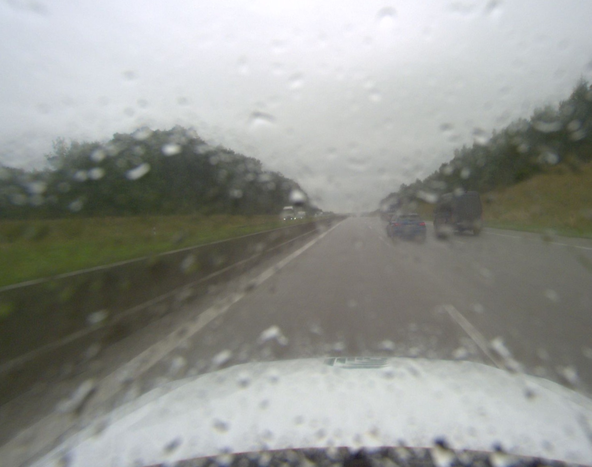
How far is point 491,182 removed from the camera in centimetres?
6328

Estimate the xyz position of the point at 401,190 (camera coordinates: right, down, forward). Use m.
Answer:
(18.49, -7.25, 65.25)

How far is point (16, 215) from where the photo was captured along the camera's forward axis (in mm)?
47612

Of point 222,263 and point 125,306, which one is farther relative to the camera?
point 222,263

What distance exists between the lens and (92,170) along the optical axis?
63504 mm

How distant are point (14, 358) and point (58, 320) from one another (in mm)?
579

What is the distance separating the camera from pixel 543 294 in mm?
6476

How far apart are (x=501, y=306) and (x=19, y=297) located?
238 inches

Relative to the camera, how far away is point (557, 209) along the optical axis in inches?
1167

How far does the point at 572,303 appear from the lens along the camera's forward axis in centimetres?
578

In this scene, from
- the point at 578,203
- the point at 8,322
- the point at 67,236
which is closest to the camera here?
the point at 8,322

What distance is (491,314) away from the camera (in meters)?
5.47

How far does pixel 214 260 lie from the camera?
28.8 feet

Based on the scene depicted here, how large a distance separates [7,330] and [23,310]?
0.25 meters

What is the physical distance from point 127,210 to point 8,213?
21.5 m

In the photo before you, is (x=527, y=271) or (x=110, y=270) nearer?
(x=110, y=270)

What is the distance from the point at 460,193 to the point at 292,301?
1729 centimetres

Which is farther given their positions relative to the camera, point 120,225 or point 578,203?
point 120,225

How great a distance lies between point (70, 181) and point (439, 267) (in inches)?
2446

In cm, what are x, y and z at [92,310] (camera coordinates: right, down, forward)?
(-225, 85, 489)

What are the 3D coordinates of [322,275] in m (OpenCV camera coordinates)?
(0.71, 1.00, 9.56)

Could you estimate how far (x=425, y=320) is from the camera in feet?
17.3

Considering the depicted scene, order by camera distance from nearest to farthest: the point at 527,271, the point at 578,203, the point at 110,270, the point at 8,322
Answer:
the point at 8,322
the point at 110,270
the point at 527,271
the point at 578,203
